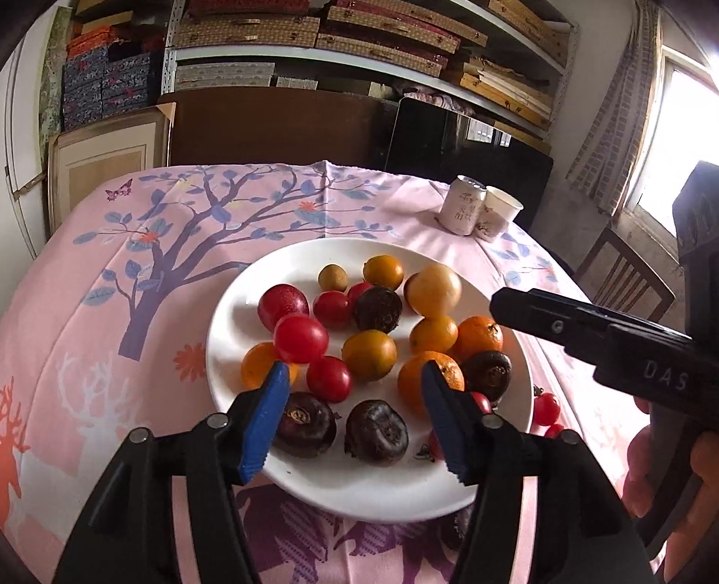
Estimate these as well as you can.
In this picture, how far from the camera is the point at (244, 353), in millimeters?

183 millimeters

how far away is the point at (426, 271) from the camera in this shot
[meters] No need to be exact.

0.22 meters

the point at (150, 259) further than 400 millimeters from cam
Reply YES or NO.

NO

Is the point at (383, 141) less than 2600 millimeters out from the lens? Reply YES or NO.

YES

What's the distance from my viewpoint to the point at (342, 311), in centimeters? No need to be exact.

22 centimeters

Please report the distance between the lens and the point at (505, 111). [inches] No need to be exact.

42 inches

